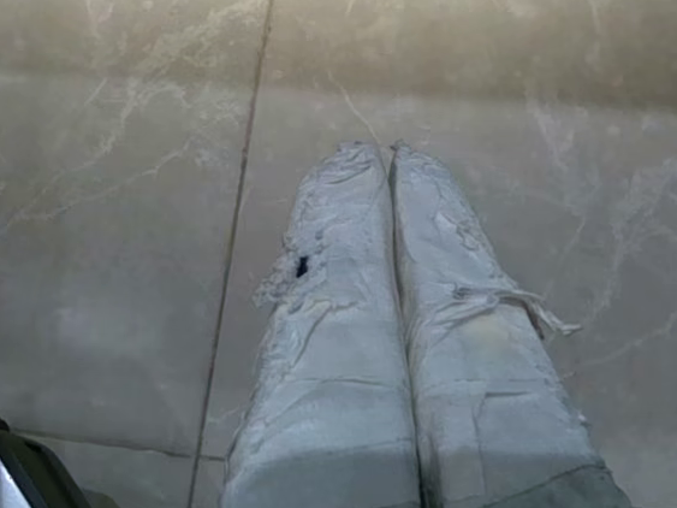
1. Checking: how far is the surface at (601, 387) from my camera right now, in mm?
617 millimeters
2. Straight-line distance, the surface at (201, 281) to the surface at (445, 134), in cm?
24.8 centimeters
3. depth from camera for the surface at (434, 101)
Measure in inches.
27.4 inches
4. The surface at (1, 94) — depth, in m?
0.720 meters
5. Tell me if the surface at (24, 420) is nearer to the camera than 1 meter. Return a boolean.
true
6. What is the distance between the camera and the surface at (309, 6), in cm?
73.2 centimeters
